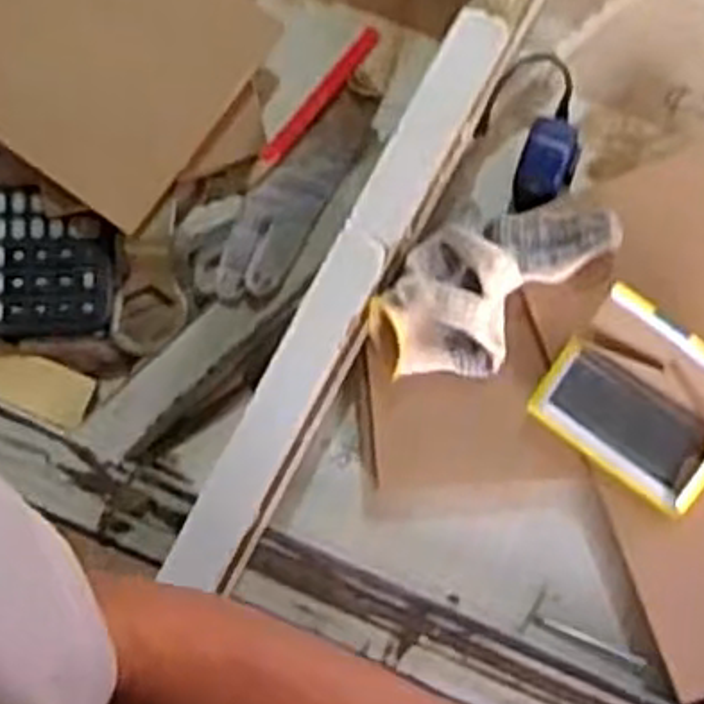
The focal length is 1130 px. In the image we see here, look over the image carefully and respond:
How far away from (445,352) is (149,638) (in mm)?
389

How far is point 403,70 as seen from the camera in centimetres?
87.4

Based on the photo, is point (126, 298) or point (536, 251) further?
point (126, 298)

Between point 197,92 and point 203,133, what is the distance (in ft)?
0.10

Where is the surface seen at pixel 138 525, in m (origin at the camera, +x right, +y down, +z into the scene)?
(-0.153, 0.125, 0.817)

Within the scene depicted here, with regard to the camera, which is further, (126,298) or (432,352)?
(126,298)

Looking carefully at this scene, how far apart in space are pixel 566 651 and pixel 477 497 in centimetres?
12.9

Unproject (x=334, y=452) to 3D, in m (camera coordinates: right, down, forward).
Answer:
(-0.013, 0.075, 0.843)

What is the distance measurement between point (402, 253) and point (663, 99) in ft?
0.81

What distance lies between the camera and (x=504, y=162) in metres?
0.85

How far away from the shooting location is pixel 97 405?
2.804 feet

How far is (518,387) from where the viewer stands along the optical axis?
79.0 centimetres

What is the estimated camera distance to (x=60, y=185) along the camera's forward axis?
0.86m

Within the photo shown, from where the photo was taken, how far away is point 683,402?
75.9cm

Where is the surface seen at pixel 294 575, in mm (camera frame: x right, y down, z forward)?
(-40, 158, 791)

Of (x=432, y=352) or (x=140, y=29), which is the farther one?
(x=140, y=29)

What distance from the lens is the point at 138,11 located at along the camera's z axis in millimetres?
868

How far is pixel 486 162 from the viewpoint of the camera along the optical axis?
84.5cm

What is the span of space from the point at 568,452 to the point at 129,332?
0.34 metres

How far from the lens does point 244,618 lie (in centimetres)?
46.6

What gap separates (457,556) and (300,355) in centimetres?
19.3
